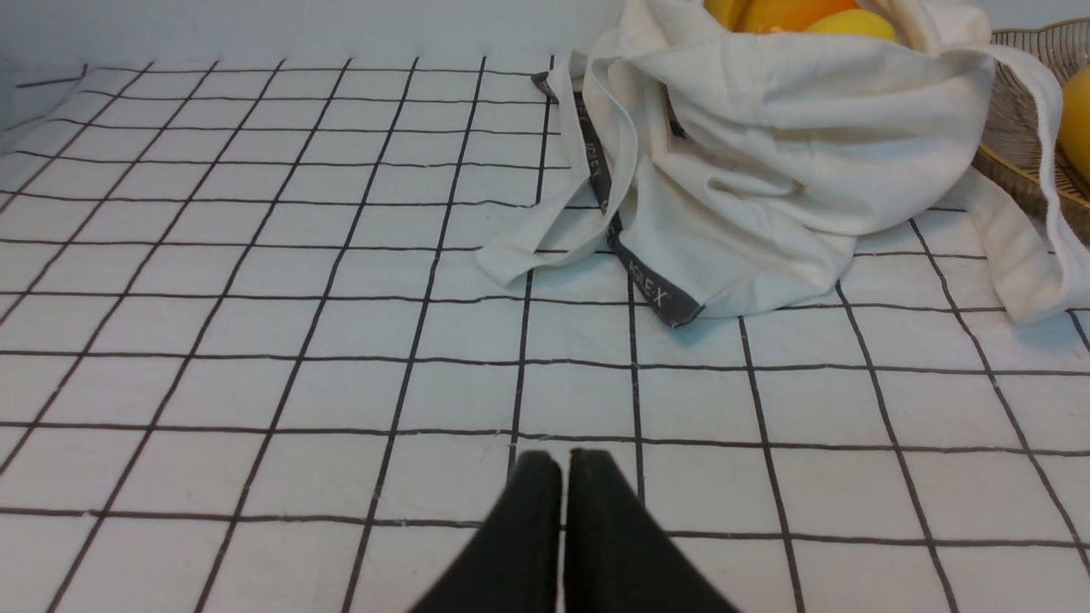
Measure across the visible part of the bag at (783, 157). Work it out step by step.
Actual size ≈ 11.8 cm
Edges: (783, 33), (783, 305)
Apparent size = 305 - 33 = 272 px
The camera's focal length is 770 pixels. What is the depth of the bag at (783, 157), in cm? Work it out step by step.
Depth = focal length × actual size / apparent size = 770 × 11.8 / 272 = 33.4 cm
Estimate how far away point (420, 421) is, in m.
0.301
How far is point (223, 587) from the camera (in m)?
0.251
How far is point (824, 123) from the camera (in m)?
0.341
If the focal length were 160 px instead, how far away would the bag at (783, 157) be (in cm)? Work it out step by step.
Depth = focal length × actual size / apparent size = 160 × 11.8 / 272 = 6.9 cm
